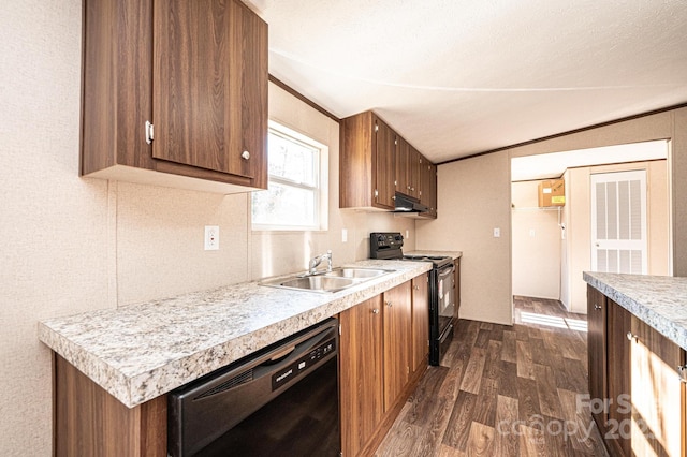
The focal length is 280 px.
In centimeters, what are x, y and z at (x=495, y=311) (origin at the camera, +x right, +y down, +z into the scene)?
(205, 112, 373)

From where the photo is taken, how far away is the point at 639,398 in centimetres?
114

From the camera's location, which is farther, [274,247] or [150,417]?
[274,247]

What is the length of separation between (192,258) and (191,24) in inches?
37.0

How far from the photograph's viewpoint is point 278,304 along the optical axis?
110cm

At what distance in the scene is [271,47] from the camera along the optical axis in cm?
153

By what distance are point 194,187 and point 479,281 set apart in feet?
12.4

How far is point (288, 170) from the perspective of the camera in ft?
6.72

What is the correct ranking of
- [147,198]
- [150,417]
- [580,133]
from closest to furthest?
[150,417] < [147,198] < [580,133]

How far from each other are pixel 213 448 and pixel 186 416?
0.12 metres

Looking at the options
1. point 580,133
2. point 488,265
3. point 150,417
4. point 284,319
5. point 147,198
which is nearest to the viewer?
point 150,417

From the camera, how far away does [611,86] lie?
2.18 meters

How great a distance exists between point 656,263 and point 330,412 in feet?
16.0

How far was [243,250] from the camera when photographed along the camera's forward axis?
5.10ft

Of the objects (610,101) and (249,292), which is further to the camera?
(610,101)

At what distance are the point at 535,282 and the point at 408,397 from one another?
4.06 metres

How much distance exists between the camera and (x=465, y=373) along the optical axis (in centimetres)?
241

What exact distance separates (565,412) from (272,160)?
8.61 feet

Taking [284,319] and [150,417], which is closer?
[150,417]

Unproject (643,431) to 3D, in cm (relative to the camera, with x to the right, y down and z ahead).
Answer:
(119, 81, 110)

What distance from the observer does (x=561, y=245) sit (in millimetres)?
4582

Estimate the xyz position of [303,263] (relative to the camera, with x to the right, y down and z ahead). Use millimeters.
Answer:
(-290, 251, 1994)

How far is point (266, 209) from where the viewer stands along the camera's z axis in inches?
72.6
